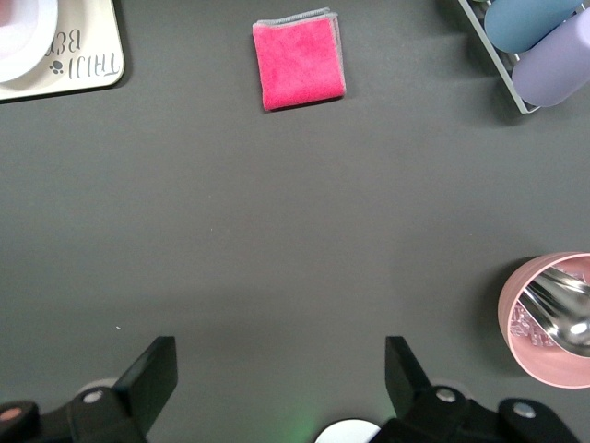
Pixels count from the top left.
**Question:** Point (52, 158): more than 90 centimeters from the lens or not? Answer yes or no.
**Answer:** No

